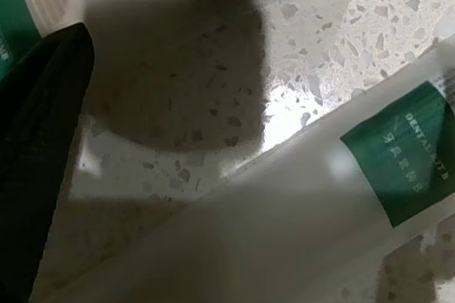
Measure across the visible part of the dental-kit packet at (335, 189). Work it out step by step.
Real size ≈ 3.8 cm
Edges: (300, 131), (378, 259)
Apparent size = sqrt((378 - 300)^2 + (259 - 131)^2) = 150 px
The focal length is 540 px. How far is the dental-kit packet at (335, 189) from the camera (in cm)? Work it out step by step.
Depth = focal length * real size / apparent size = 540 * 3.8 / 150 = 13.7 cm
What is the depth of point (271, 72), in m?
0.145
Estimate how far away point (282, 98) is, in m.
0.145
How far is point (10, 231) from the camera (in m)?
0.083
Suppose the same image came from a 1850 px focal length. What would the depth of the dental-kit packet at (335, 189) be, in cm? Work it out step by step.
Depth = focal length * real size / apparent size = 1850 * 3.8 / 150 = 46.9 cm
